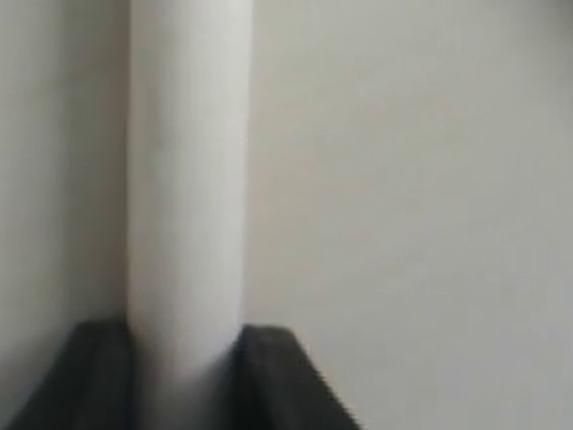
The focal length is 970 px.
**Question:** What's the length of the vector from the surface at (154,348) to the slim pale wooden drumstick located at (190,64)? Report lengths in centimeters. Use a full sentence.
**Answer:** The direct distance between the surface at (154,348) and the slim pale wooden drumstick located at (190,64) works out to 3.2 cm.

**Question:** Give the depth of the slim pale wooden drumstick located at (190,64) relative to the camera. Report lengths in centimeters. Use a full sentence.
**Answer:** The slim pale wooden drumstick located at (190,64) lies at roughly 10.2 cm from the camera.

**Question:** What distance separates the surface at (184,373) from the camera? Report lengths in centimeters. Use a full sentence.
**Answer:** The camera sees the surface at (184,373) at a depth of 10.9 cm.

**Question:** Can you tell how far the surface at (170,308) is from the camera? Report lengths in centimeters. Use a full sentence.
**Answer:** Seen from the camera, the surface at (170,308) lies at a depth of 10.8 cm.

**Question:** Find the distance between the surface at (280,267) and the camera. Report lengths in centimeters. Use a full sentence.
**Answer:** In camera coordinates, the surface at (280,267) has a depth of 12.1 cm.

